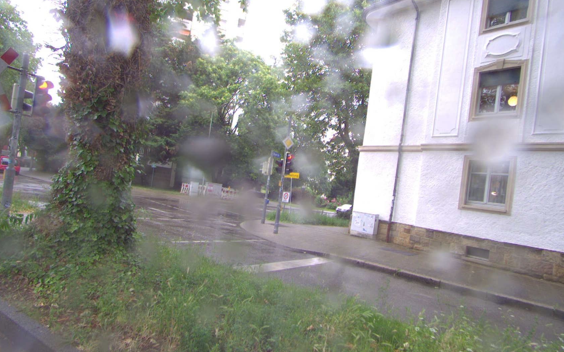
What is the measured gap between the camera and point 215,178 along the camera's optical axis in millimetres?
40389

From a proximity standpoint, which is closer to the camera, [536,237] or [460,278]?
[460,278]

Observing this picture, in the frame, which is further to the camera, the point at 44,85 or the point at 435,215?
the point at 435,215

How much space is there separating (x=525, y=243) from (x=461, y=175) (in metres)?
2.80

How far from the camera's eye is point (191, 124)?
111 feet

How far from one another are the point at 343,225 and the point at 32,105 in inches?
657

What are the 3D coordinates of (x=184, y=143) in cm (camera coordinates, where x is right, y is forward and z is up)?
(-952, 3241, 310)

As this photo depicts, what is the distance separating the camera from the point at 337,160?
72.4 ft

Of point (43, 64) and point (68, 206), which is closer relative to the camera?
point (68, 206)

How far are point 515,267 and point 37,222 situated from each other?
13160 mm

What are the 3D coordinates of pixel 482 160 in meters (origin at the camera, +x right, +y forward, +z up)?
(6.78, 11.23, 0.49)

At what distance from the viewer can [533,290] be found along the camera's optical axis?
309 inches

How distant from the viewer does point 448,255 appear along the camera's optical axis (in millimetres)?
11421

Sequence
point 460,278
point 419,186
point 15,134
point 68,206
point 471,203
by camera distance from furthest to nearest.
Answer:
point 419,186 > point 471,203 > point 460,278 > point 15,134 > point 68,206

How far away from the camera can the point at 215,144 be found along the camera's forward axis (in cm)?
3450

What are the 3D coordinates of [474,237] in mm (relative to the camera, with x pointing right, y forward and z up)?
(6409, 10920, -1984)

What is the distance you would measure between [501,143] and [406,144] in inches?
135

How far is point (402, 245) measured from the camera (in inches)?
507

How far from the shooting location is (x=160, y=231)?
9.32 m

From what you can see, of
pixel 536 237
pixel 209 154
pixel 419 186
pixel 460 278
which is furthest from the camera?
pixel 209 154

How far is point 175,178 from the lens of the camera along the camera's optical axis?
47.0 metres

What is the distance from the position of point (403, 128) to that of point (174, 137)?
80.5ft

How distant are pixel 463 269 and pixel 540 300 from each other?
8.23 feet
